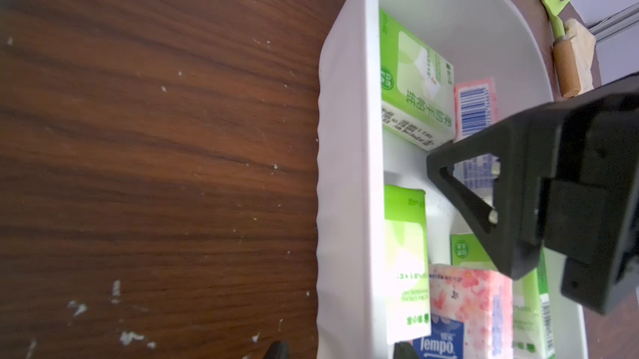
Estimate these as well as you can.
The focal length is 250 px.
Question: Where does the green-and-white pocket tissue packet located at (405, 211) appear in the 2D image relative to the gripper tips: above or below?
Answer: Above

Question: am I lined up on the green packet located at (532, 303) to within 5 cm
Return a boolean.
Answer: False

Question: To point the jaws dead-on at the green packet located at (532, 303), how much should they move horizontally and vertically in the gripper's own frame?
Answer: 10.7 cm right, 2.6 cm down

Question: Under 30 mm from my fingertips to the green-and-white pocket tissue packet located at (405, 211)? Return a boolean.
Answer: False

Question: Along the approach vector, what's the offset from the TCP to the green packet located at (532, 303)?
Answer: 4.3 cm

